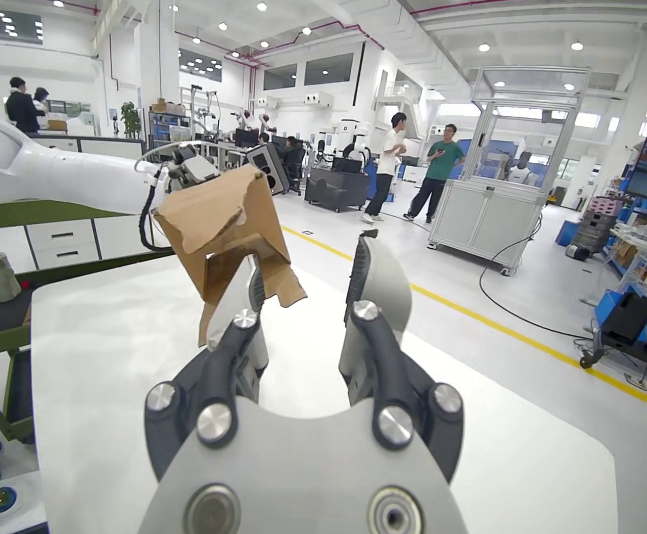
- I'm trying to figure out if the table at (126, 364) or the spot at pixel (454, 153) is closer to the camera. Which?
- The table at (126, 364)
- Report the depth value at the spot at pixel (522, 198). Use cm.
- 242.2 centimetres
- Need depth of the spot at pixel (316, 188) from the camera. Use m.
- 4.598 metres
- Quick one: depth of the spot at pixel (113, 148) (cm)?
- 127.4 centimetres
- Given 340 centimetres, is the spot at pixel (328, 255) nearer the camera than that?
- Yes
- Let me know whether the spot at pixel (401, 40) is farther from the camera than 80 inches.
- Yes
